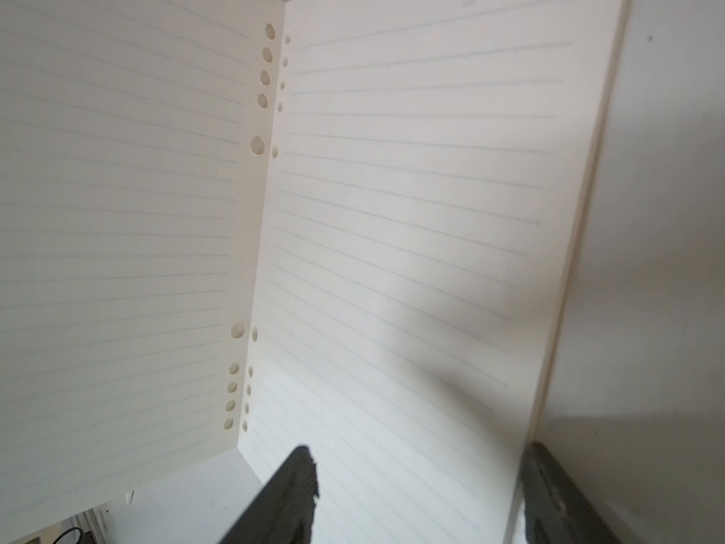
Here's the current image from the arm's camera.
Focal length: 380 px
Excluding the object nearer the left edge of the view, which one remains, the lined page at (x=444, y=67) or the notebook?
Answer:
the lined page
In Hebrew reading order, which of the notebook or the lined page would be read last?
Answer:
the notebook
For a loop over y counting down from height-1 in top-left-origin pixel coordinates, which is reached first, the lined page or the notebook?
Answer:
the notebook
